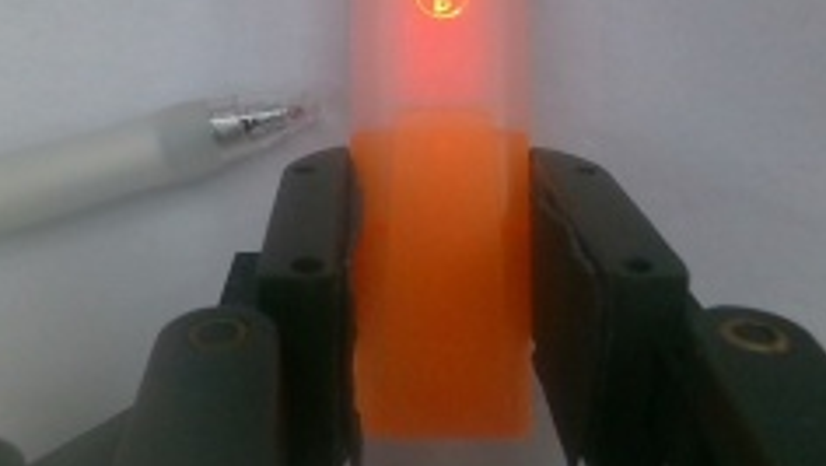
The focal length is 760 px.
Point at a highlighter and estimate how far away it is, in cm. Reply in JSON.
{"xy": [439, 268], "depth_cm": 8.3}
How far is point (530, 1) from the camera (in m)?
0.125
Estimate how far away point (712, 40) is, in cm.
12.3
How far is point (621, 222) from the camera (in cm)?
7.8
